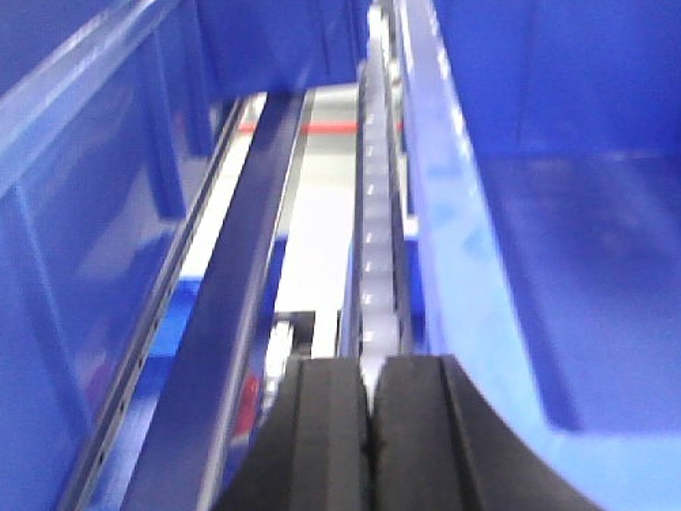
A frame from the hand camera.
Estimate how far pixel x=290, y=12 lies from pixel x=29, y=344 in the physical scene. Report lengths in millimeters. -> About 414 millimeters
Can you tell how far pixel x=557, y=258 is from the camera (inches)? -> About 17.4 inches
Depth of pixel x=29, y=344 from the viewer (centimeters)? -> About 27.4 centimeters
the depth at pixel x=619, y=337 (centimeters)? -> About 37.9 centimeters
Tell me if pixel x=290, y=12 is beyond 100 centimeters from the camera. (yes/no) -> No
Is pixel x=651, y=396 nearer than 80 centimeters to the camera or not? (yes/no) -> Yes
